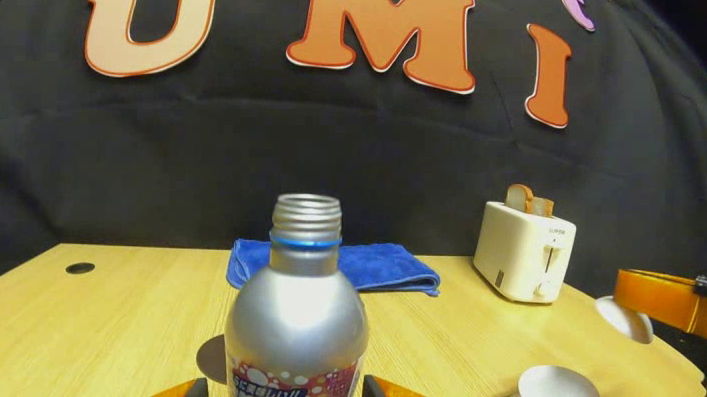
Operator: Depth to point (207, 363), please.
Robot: about 0.227 m
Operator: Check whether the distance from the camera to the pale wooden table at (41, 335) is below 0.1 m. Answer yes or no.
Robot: no
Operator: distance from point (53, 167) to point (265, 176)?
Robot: about 0.401 m
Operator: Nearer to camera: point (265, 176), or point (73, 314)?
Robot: point (73, 314)
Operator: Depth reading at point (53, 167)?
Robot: about 0.383 m
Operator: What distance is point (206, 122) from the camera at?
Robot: about 0.465 m
